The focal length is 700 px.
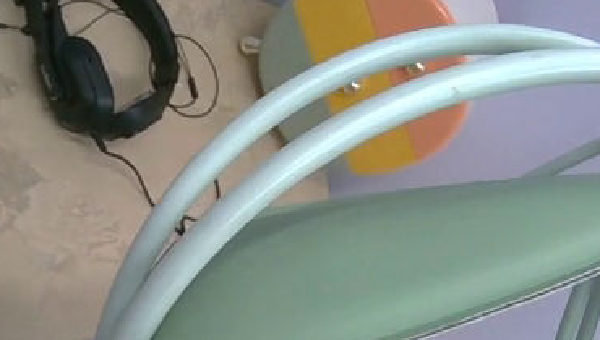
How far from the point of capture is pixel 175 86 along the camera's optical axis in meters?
0.79

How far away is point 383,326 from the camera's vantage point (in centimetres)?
11.2

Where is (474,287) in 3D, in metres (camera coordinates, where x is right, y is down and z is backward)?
(0.027, 0.019, -0.118)

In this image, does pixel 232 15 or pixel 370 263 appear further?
pixel 232 15

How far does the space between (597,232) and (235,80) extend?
0.78 meters

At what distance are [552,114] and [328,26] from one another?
29.4cm

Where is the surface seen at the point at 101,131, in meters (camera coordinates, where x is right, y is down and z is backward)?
(-0.185, -0.036, -0.636)

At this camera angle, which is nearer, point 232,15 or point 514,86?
point 514,86

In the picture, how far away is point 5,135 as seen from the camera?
596 mm

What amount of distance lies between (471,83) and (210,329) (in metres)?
0.06

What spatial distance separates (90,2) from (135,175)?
0.18 m

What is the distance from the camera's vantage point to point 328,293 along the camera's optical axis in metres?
0.12

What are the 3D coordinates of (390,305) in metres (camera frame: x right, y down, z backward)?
(0.014, 0.022, -0.114)

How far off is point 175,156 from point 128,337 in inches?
26.64

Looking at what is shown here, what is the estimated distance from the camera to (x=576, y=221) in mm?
129

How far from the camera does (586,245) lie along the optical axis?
126 millimetres

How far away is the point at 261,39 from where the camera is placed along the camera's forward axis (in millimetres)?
868

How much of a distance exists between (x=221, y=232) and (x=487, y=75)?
48 millimetres

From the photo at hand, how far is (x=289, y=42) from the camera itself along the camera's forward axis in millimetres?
852

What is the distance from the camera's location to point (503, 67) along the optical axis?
12.1cm
